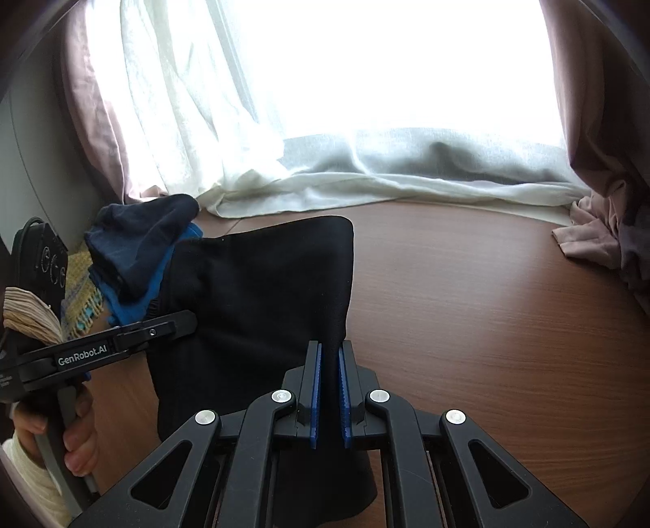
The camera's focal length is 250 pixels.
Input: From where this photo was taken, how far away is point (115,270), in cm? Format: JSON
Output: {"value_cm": 23.2}
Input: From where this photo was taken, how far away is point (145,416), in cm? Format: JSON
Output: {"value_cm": 20.5}
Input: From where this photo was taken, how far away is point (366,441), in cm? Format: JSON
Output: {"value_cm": 6.3}
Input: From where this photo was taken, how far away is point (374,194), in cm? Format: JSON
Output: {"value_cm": 42.2}
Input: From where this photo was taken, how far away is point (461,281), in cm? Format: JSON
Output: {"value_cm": 25.5}
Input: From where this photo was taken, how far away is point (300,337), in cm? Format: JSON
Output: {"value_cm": 13.1}
